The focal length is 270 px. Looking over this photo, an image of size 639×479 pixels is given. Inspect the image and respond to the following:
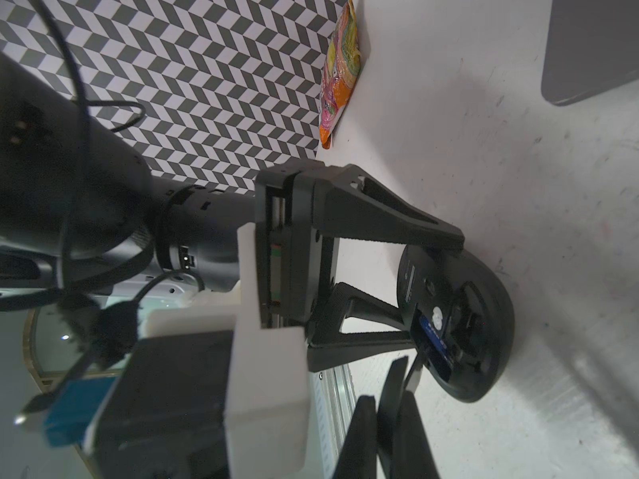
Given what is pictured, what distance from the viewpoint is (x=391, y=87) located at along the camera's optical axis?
0.793ft

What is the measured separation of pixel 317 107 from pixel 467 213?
0.471 meters

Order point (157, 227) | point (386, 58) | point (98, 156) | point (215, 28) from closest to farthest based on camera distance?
1. point (98, 156)
2. point (157, 227)
3. point (386, 58)
4. point (215, 28)

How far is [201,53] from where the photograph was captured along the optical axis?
47.5 cm

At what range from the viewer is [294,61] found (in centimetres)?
49.7

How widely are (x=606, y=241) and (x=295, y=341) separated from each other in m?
0.107

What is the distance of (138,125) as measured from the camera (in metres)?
0.527

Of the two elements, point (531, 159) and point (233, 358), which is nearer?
point (233, 358)

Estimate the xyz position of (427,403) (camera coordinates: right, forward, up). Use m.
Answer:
(0.064, 0.149, -0.090)

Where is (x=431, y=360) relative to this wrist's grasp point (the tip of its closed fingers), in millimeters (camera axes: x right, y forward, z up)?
(40, 36, -3)

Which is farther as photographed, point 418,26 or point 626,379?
point 418,26

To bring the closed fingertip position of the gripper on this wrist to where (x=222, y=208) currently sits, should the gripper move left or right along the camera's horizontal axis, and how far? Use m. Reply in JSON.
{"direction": "left", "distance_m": 0.068}

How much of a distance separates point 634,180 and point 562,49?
0.189ft

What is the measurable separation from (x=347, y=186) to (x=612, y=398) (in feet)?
0.370

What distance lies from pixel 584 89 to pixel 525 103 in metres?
0.025

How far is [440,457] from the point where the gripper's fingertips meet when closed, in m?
0.087

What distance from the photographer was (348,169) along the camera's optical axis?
0.441ft

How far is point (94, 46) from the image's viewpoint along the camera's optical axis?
456 mm

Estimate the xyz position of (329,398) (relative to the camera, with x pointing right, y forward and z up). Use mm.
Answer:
(13, 294, -165)

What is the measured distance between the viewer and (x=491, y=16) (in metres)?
0.137

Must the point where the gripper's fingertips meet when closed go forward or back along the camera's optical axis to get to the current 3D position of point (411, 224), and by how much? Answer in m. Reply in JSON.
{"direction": "forward", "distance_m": 0.022}

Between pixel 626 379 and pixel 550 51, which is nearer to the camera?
pixel 626 379

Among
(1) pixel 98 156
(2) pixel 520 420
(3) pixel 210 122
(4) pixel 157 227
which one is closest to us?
(2) pixel 520 420

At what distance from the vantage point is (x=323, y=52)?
490 mm

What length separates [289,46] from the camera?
484mm

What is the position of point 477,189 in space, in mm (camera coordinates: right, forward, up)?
(84, 132, 25)

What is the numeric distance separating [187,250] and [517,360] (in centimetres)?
16.6
